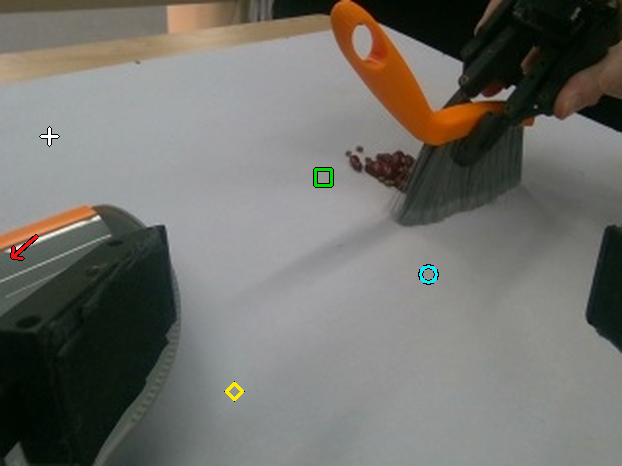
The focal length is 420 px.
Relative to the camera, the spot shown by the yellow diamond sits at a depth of 18.8 cm.
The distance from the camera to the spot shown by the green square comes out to 32.0 cm.
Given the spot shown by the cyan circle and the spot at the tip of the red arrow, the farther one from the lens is the spot shown by the cyan circle.
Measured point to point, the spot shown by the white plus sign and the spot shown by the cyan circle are 27.6 cm apart.
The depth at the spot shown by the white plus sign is 30.4 cm.
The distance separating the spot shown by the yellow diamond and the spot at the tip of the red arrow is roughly 13.0 cm.
